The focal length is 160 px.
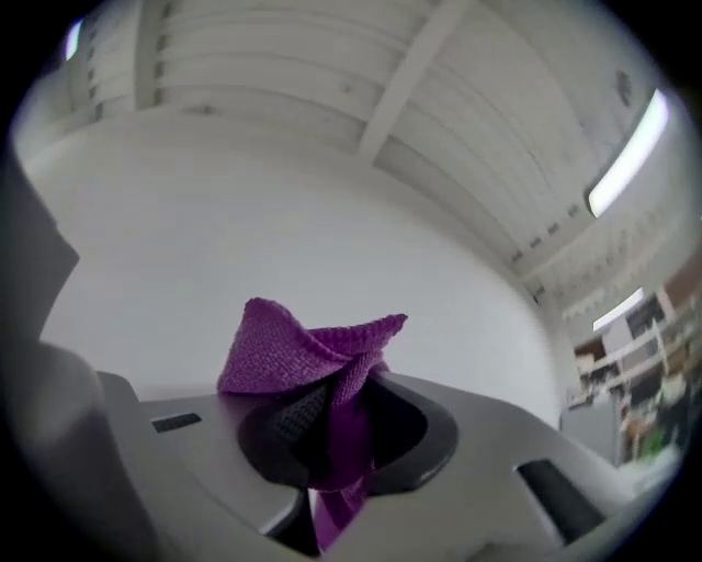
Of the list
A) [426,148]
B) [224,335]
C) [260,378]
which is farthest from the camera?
[426,148]

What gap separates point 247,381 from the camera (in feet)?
0.253

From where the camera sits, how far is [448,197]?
39.41 inches

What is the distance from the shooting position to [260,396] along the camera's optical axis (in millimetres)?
75

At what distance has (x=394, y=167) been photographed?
92.6cm

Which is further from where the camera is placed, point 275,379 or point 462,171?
point 462,171

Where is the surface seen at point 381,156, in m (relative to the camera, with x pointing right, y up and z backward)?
(0.174, 0.804, -0.886)

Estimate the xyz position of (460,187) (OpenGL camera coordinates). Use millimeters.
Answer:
(732, 666, -929)

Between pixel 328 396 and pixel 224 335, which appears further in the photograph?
pixel 224 335

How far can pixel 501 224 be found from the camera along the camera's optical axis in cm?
104.4

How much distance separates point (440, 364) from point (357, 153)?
1069 mm

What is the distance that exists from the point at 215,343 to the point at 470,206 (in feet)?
4.873

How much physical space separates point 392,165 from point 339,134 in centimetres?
38.2

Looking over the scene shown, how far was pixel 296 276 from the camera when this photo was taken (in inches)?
10.66

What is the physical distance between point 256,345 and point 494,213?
1.577 meters

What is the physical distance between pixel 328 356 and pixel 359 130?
46.94 inches

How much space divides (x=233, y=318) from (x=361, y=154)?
3.366ft

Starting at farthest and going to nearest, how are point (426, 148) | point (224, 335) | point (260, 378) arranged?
point (426, 148), point (224, 335), point (260, 378)

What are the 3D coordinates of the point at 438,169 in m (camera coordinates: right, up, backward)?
(0.547, 0.740, -0.878)

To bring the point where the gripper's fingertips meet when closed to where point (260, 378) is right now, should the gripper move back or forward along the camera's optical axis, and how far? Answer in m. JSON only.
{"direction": "back", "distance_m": 0.028}

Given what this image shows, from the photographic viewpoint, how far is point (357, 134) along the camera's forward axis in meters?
0.806

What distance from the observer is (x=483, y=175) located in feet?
2.703

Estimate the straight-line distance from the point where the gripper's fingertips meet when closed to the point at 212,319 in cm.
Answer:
19.9

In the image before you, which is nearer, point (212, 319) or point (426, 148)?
point (212, 319)

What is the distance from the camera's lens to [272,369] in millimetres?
80

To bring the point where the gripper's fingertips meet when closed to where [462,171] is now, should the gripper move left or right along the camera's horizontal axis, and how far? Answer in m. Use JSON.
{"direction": "right", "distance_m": 0.721}

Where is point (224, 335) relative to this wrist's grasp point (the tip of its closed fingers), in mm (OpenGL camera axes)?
(-163, -14, -75)
